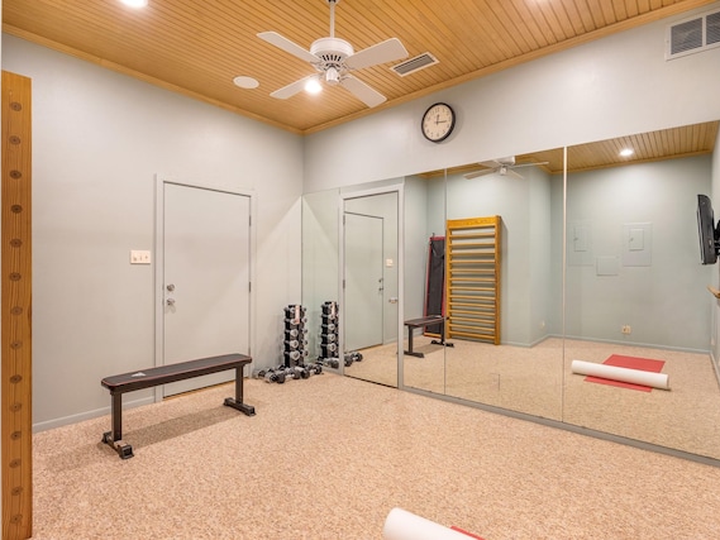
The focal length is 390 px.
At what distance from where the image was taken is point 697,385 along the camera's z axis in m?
2.78

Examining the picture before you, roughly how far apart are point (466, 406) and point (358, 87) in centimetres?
294

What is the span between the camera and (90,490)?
2.38 m

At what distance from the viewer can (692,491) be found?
7.37ft

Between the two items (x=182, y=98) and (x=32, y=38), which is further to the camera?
(x=182, y=98)

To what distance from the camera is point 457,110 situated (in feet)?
12.8

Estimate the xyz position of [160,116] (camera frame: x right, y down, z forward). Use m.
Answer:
(-1.98, -1.52, 3.96)

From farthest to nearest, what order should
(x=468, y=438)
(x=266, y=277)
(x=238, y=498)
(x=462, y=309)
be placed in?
(x=266, y=277), (x=462, y=309), (x=468, y=438), (x=238, y=498)

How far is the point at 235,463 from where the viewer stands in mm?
2661

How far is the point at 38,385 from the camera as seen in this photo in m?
3.22

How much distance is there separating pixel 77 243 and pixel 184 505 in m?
2.41

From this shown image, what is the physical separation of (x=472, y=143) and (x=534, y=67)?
79 cm

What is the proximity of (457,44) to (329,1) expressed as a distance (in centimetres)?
117

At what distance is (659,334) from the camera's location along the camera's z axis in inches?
113

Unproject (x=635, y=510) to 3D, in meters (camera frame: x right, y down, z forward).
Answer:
(1.49, 1.30, 2.08)

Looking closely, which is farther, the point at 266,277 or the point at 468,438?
the point at 266,277

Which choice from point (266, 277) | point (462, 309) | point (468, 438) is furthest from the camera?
point (266, 277)

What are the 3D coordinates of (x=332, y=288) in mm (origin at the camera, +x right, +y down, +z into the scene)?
(-349, 240, 5012)

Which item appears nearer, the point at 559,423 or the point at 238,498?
the point at 238,498

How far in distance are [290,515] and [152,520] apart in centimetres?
71

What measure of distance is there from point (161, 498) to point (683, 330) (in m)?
3.66

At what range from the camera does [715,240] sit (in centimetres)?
263

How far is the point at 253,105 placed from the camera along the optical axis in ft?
14.9
